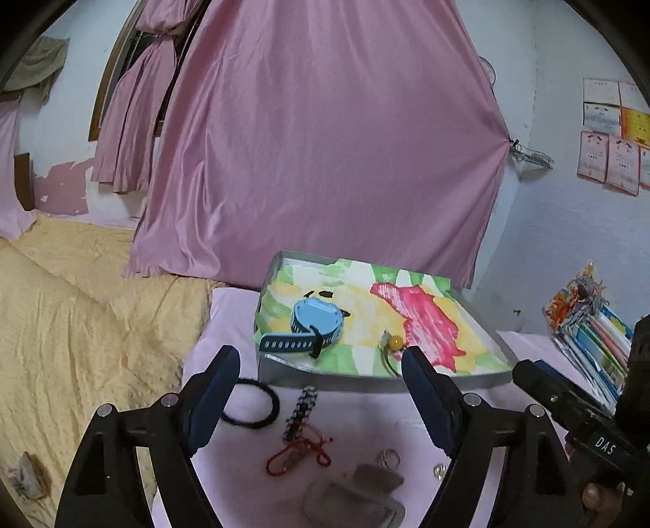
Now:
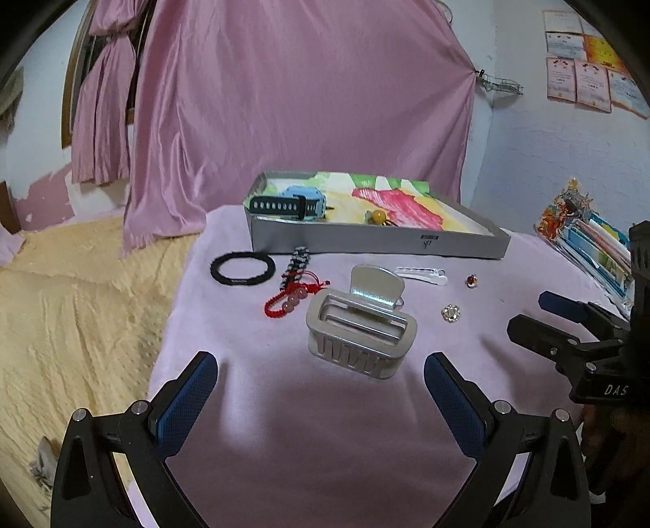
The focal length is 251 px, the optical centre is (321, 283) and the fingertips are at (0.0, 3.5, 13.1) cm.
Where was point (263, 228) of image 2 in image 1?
[272, 365]
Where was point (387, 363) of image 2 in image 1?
out of view
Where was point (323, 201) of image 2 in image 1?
[341, 321]
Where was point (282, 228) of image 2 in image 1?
[292, 370]
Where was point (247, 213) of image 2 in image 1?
[257, 349]
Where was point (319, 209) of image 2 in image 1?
[336, 336]
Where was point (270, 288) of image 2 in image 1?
[272, 437]
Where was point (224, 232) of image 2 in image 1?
[231, 334]
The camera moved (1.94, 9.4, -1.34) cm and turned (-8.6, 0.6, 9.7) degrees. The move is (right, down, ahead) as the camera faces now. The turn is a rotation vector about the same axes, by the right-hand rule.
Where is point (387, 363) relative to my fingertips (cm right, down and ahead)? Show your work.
In image 1: out of view, so can't triangulate
Estimated depth ≈ 12.3 cm
Right of the camera ≈ 3.4 cm
Down from the camera ≈ 4.2 cm
Offset = (right, down, depth) − fingertips = (3.4, 4.2, 12.3) − (0.0, 3.5, 13.1) = (3.4, 0.7, -0.8) cm
Would the fingertips close on that exact spot? maybe
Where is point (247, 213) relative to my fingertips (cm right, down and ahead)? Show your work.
In image 1: (257, 349)
Lens distortion: too large to triangulate
Estimated depth ≈ 21.4 cm
Right of the camera ≈ -6.7 cm
Down from the camera ≈ -6.3 cm
Offset = (right, down, depth) − fingertips = (-6.7, -6.3, 21.4) − (0.0, 3.5, 13.1) = (-6.7, -9.8, 8.3) cm
Would the fingertips close on that exact spot? no
